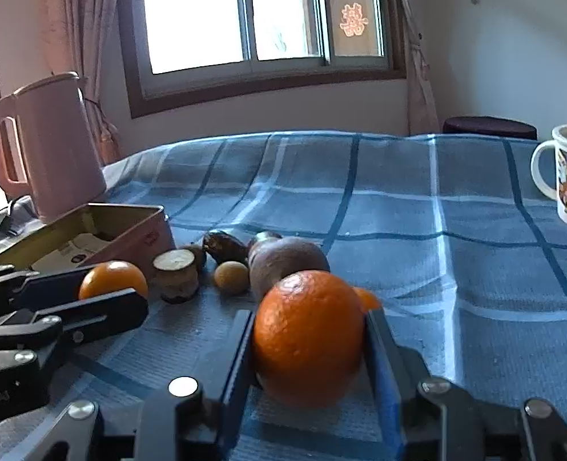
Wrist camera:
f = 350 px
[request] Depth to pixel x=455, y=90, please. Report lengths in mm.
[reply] Around 2249 mm.
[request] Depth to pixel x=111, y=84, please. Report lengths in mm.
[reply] Around 1093 mm.
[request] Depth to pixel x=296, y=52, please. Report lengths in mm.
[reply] Around 1756 mm.
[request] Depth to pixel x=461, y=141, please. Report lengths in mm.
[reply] Around 402 mm.
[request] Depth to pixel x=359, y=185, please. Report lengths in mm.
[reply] Around 421 mm.
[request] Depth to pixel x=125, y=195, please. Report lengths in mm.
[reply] Around 517 mm.
